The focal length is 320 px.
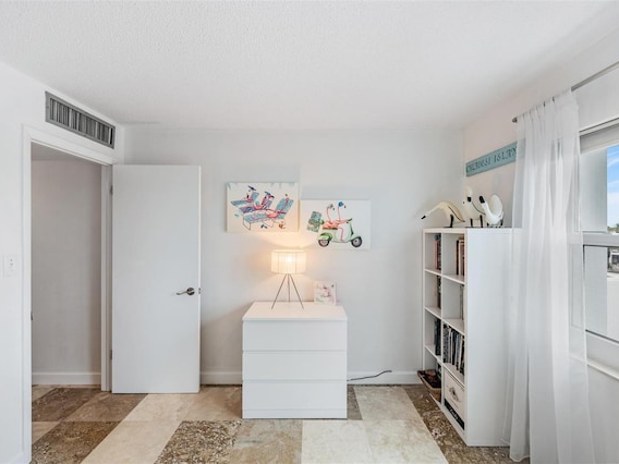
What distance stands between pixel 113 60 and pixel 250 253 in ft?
5.70

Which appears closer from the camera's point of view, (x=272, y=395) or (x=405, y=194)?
(x=272, y=395)

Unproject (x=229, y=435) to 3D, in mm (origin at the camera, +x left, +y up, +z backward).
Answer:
(554, -1407, -2187)

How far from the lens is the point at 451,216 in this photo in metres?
2.59

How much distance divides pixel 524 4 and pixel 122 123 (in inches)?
118

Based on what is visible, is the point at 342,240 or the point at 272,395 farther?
the point at 342,240

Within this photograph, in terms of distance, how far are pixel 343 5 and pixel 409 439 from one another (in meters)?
2.55

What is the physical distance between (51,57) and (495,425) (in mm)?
3461

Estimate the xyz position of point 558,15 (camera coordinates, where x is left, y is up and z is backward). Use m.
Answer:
(-1.08, 0.94, -1.37)

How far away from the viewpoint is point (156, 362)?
2766 mm

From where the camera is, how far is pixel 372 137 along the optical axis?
2.94 metres

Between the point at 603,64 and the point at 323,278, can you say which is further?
the point at 323,278

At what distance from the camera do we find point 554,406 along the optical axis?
1.69 m

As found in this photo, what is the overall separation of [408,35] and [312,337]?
2.00 metres

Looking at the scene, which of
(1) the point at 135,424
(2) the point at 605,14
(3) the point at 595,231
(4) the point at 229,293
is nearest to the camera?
(2) the point at 605,14

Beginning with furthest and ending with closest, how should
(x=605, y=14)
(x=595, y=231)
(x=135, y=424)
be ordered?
1. (x=135, y=424)
2. (x=595, y=231)
3. (x=605, y=14)

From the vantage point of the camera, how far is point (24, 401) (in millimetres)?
1907

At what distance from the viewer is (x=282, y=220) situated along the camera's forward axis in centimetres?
292

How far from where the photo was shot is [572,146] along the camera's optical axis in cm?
161

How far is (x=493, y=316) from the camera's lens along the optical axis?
2082 mm

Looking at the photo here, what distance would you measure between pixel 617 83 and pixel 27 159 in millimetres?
3205

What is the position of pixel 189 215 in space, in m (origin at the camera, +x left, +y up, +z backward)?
(1.06, 0.15, -2.78)

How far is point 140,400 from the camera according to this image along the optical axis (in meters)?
2.66
